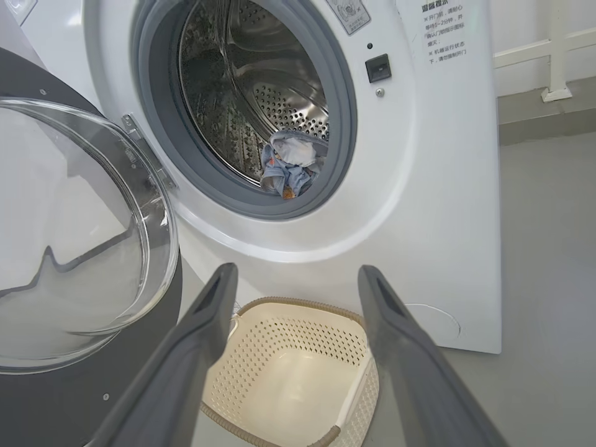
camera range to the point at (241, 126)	67.4 cm
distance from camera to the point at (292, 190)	47.1 cm
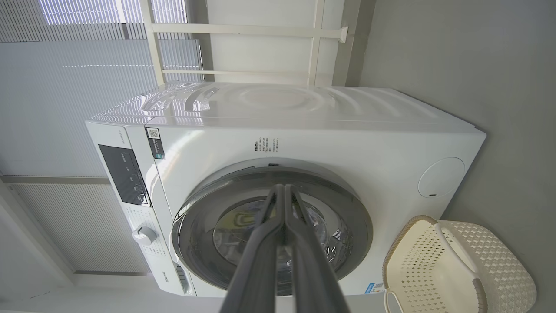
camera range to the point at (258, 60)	106.4 cm
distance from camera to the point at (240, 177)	37.4 cm
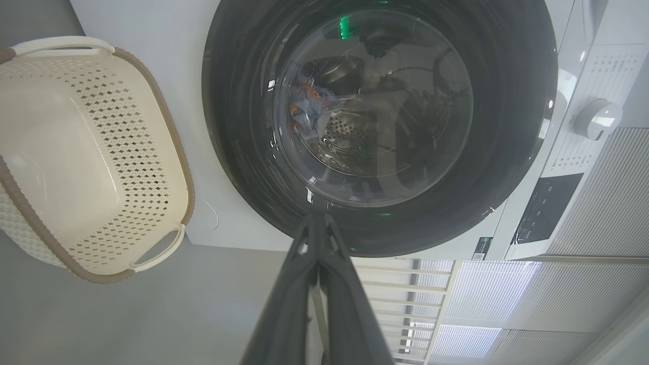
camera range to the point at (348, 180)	43.0 cm
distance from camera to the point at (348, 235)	42.7 cm
